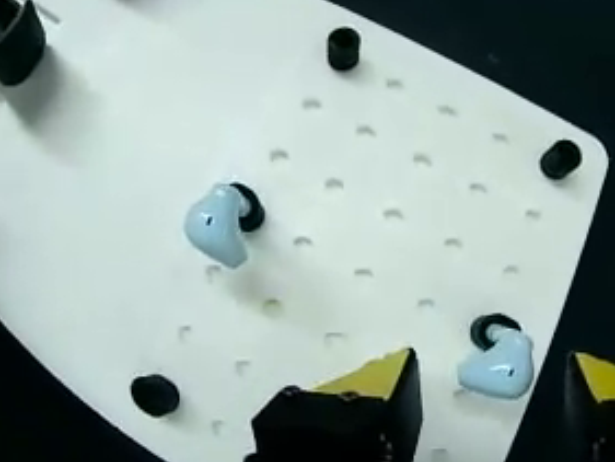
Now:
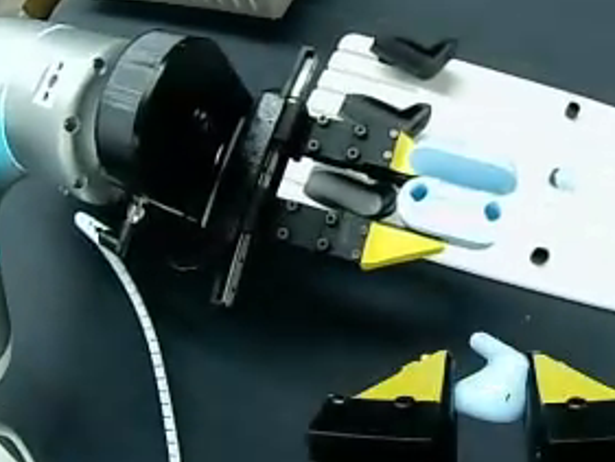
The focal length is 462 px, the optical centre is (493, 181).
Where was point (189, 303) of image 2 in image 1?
out of view
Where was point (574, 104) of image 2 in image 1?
[350, 32]
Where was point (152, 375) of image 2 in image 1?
out of view
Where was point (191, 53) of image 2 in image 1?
moved
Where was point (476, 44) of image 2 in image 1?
out of view
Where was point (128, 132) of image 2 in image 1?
out of view
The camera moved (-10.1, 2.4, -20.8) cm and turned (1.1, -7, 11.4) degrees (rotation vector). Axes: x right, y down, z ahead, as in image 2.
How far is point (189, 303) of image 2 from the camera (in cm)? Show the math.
Match in image 1: out of view, so can't triangulate
Estimated depth ~ 27.6 cm
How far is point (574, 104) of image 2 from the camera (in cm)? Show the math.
Match in image 1: (350, 32)
Lens distortion: too large to triangulate
Estimated depth ~ 35.1 cm
